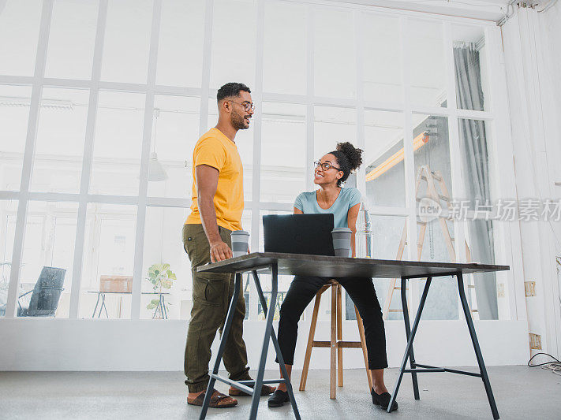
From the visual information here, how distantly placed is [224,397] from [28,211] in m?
2.00

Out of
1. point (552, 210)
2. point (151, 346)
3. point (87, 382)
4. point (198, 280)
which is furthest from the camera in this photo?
point (552, 210)

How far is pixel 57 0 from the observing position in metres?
3.42

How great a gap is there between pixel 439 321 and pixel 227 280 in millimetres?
1958

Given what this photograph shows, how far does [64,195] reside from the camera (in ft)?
10.3

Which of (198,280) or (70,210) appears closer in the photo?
(198,280)

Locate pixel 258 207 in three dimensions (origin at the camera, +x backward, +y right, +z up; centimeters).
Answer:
(-336, -16, 2)

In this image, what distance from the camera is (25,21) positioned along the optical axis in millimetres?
3338

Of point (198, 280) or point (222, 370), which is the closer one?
point (198, 280)

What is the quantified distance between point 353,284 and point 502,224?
6.84 feet

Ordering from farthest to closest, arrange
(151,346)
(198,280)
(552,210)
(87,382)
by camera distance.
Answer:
(552,210), (151,346), (87,382), (198,280)

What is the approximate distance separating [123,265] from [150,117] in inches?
42.8

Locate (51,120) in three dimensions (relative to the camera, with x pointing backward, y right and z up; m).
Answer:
(-3.24, -1.63, 0.64)

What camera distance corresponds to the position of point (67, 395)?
2.23 metres

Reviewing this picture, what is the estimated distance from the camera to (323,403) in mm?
2109

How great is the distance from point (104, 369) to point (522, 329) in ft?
10.1

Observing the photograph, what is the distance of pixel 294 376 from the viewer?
287cm

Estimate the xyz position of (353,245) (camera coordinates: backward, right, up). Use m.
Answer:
(-2.45, 0.39, -0.19)

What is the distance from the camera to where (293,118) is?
361cm

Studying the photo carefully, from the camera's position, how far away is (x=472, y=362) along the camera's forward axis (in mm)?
3370

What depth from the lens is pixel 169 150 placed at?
3.32m

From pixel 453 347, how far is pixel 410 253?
754 millimetres
